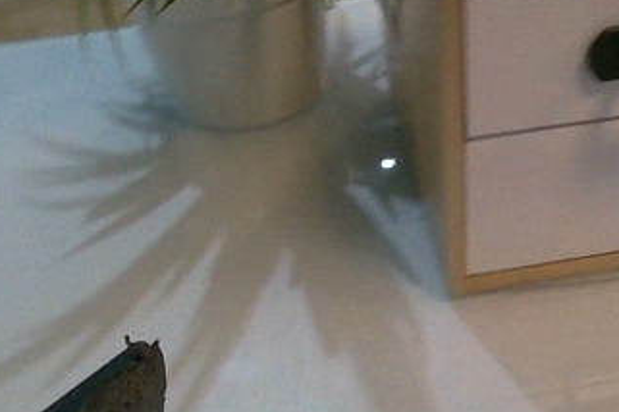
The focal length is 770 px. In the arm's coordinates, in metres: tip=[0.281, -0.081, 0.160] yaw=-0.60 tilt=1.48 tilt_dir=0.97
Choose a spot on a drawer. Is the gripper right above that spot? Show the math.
Drawer: pixel (540, 58)
Going straight down, the gripper lands: below the image
Gap right in the image ~ 0.056 m
Gap up in the image ~ 0.283 m
Image right, in the arm's axes = (cos(yaw), sin(yaw)) = (cos(-0.60), sin(-0.60)) = (0.825, -0.565)
Image up, in the arm's axes = (-sin(yaw), cos(yaw)) = (0.565, 0.825)
Move = gap right * image right + gap up * image up = 0.056 * (0.825, -0.565) + 0.283 * (0.565, 0.825) = (0.206, 0.202) m
New position = tip + move = (0.281, -0.081) + (0.206, 0.202) = (0.487, 0.121) m
Distance to move = sqrt(0.206**2 + 0.202**2) = 0.289 m
Lined up (within 0.02 m)? 0.289 >= 0.02, so no
